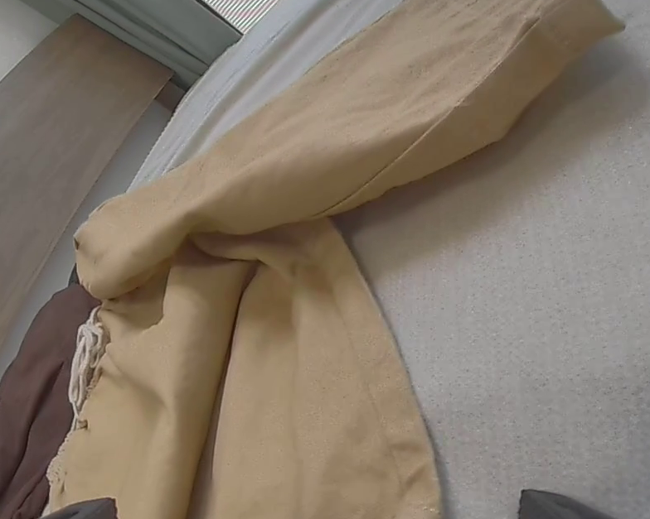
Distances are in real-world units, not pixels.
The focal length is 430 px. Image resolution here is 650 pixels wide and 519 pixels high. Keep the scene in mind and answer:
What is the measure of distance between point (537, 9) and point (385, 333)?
112mm

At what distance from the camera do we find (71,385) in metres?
0.344

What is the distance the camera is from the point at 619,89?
11.2 cm

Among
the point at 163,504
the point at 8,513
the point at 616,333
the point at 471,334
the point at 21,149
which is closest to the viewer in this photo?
the point at 616,333

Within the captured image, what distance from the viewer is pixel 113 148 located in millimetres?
1138

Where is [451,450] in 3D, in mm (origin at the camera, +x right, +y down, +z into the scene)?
(32, 47, 99)

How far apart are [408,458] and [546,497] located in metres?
0.040

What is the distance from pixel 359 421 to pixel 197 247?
148mm

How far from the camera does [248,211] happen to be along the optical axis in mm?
179

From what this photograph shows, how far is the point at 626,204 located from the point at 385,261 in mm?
83

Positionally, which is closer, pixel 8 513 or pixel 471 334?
pixel 471 334

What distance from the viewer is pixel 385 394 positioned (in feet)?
0.401

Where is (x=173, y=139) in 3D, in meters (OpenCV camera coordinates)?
(-0.329, -0.266, 0.901)

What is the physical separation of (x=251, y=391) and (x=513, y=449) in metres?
0.114

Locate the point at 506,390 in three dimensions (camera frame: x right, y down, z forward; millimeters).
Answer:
(44, 31, 96)

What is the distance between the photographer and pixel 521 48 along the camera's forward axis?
116mm

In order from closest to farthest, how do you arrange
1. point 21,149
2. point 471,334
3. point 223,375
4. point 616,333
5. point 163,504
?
point 616,333 → point 471,334 → point 163,504 → point 223,375 → point 21,149

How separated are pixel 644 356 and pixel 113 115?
1367 mm

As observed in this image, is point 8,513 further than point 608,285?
Yes

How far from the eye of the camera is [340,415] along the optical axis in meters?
0.131

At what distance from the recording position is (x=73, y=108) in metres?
1.090

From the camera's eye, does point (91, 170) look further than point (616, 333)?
Yes

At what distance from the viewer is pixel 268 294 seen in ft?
0.672
